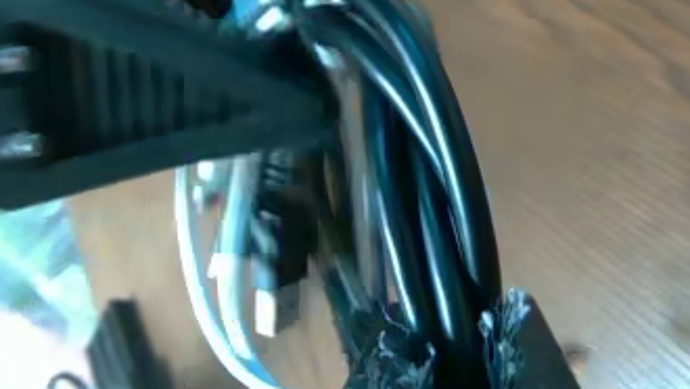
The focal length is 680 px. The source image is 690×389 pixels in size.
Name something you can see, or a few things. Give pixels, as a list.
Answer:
- black cord (450, 170)

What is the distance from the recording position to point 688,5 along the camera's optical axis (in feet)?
0.917

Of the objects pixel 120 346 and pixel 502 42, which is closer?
pixel 502 42

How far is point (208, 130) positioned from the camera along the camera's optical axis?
155 millimetres

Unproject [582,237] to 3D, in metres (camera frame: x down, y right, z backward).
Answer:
(0.020, 0.109, -0.303)

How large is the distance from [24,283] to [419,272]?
1084 mm

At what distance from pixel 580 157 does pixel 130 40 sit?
232 mm

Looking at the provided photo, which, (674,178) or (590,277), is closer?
(674,178)

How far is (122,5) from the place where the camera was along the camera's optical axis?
0.451 feet

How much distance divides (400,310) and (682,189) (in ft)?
0.722

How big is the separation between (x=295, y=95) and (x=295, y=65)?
1.0cm

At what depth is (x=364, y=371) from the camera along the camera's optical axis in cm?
7.6

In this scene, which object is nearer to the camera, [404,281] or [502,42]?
[404,281]

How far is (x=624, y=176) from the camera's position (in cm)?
29.1

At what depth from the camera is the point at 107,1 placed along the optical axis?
5.38 inches

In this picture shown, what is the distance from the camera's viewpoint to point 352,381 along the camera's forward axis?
0.075 meters

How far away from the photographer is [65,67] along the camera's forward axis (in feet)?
0.479

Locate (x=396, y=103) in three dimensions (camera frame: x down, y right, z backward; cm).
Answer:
(-1.4, 0.8, -10.5)
